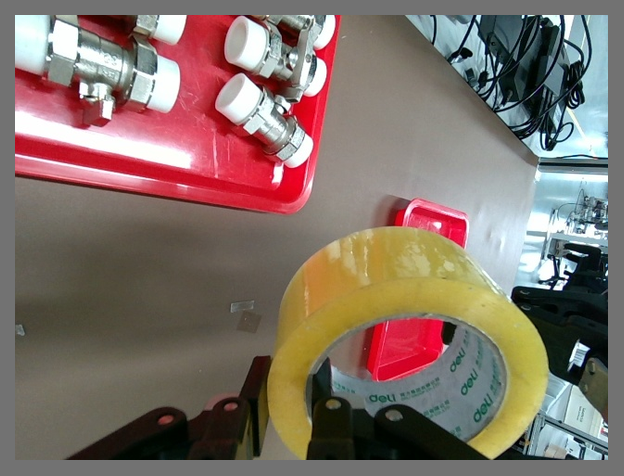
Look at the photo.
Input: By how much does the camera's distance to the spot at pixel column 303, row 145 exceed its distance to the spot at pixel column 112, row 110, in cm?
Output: 12.9 centimetres
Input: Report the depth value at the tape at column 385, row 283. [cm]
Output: 12.3 centimetres
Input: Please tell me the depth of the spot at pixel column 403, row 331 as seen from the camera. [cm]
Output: 70.9 centimetres
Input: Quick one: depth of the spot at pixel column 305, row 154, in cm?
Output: 39.2 centimetres
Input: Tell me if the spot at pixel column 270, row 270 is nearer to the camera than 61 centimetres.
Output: yep
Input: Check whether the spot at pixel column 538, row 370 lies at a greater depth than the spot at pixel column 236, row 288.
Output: nope
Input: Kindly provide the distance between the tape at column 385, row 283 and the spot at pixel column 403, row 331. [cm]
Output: 62.7 centimetres
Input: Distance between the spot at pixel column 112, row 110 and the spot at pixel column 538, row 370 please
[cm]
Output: 29.5 centimetres
